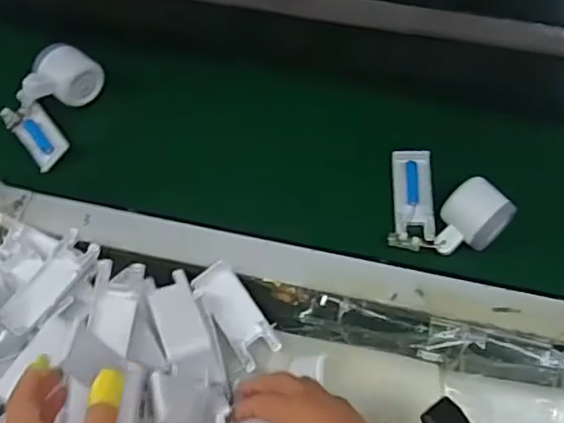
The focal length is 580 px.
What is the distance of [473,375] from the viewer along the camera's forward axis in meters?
0.53

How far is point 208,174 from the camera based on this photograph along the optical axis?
2.896 ft

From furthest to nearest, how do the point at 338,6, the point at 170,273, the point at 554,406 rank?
the point at 338,6 → the point at 170,273 → the point at 554,406

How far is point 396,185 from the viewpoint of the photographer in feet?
2.02

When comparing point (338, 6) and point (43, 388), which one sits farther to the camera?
point (338, 6)

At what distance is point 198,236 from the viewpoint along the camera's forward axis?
24.39 inches

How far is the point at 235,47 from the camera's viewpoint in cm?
89.5

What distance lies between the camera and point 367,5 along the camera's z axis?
0.82 metres

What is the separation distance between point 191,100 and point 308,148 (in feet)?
0.63

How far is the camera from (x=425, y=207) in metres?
0.60

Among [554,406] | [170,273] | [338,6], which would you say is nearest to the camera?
[554,406]

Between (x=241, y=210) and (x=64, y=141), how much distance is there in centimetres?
28.2

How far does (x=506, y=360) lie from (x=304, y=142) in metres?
0.47

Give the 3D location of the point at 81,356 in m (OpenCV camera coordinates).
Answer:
(-0.168, 0.122, 0.516)

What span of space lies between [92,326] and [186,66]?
47.8 cm

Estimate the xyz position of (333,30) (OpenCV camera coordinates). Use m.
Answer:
(0.079, -0.278, 0.867)

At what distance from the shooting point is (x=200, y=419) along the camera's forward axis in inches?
19.87

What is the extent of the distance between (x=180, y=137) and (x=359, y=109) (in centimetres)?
27.4

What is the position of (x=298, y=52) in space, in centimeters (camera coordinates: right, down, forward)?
(2.6, -24.8, 88.7)

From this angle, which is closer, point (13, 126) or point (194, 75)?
point (13, 126)

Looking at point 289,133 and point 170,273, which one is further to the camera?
point 289,133

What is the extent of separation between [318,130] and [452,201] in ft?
1.19

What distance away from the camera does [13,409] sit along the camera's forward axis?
448 millimetres
